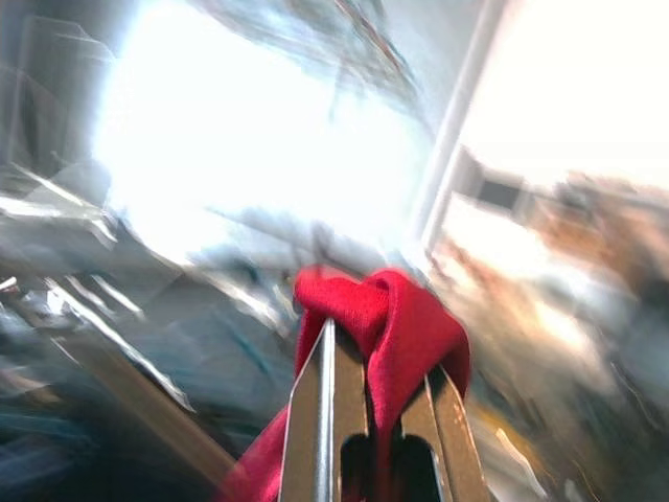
**Say how much deeper the surface at <652, 341> sits than the surface at <342, 421>.**
approximately 741 mm

**Guess how far the red cloth near <402, 315> is from the lens.**
approximately 80 mm

**Based on this photo, what's the distance between the red cloth near <402, 315> and the surface at <342, 421>?**
approximately 23 mm

**Range to the surface at <369, 321>?**
approximately 78 mm

**Kindly provide the distance between the surface at <652, 341> and the surface at <339, 300>.**
approximately 958 mm

**Has the surface at <444, 431> got more than 30 mm of space between it and the camera?**
yep

**I'm wondering how far the surface at <402, 393> is from the surface at <444, 431>.**
approximately 9 mm

**How distant is the surface at <412, 454> from the surface at <369, 321>?**
approximately 23 mm

